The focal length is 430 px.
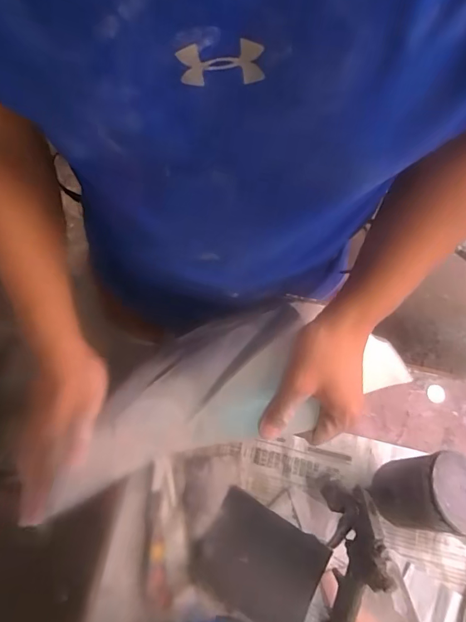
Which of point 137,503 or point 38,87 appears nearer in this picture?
point 38,87

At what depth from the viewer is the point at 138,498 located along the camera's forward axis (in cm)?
58.2

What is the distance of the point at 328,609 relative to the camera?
0.554 m

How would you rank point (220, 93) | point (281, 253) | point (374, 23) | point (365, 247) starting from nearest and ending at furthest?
point (374, 23) → point (220, 93) → point (281, 253) → point (365, 247)

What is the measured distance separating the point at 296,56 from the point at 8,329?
136.4cm

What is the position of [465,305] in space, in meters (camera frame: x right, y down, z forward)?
(0.786, -0.027, 1.455)

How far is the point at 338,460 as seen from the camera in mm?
605

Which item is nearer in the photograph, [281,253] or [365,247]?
[281,253]

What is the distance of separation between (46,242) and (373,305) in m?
0.312

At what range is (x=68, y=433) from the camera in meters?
0.435

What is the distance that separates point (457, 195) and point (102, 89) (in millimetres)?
302

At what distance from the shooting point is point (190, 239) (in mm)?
347

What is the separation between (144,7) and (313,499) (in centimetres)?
57.8

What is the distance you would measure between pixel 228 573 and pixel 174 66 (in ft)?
1.809

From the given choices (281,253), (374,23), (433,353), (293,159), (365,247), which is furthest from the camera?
(433,353)

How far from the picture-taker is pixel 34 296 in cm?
41.0

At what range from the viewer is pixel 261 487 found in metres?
0.585

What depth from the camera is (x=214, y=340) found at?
46.0 cm

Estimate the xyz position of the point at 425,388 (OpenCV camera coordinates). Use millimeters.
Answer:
(280, 109, 638)

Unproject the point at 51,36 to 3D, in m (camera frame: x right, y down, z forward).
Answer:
(-0.090, -0.136, 0.201)

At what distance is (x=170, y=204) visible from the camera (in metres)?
0.321

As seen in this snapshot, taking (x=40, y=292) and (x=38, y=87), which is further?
(x=40, y=292)

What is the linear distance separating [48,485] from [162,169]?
1.096 ft
